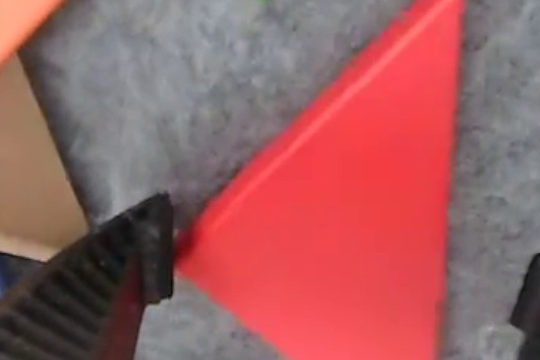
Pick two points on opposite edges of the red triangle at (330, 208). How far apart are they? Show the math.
Actual size ≈ 4.1 cm
Edge pixels: (212, 200), (446, 217)
Size in pixels = √((446 − 212)² + (217 − 200)²) = 235 px
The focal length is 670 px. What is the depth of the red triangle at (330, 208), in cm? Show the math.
Depth = focal length × actual size ÷ size in pixels = 670 × 4.1 ÷ 235 = 11.7 cm
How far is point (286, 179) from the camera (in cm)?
11.5
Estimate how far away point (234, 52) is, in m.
0.116
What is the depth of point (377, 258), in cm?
12.1
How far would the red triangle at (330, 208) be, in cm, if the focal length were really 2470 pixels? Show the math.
Depth = focal length × actual size ÷ size in pixels = 2470 × 4.1 ÷ 235 = 43.1 cm
